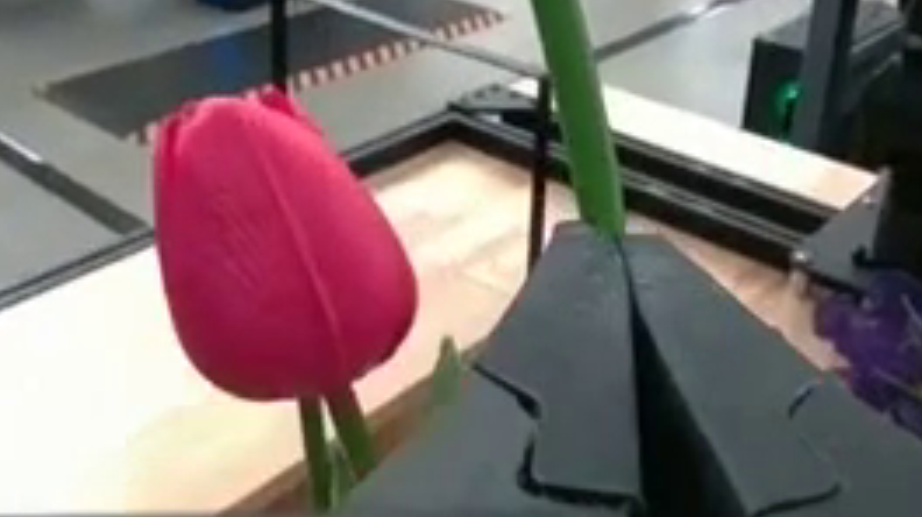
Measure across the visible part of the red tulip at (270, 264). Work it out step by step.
Physical size: about 4.8 cm
Opposite edges: (163, 120), (358, 383)
Size in the image = sqrt((358 - 163)^2 + (383 - 120)^2) = 327 px
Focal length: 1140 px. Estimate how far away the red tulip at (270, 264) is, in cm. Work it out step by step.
Distance from the camera = focal length * physical size / size in the image = 1140 * 4.8 / 327 = 16.7 cm
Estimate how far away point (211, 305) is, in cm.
15.7
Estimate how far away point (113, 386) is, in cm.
52.9
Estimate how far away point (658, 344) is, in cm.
8.4
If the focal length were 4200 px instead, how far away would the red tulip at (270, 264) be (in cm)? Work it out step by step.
Distance from the camera = focal length * physical size / size in the image = 4200 * 4.8 / 327 = 61.7 cm
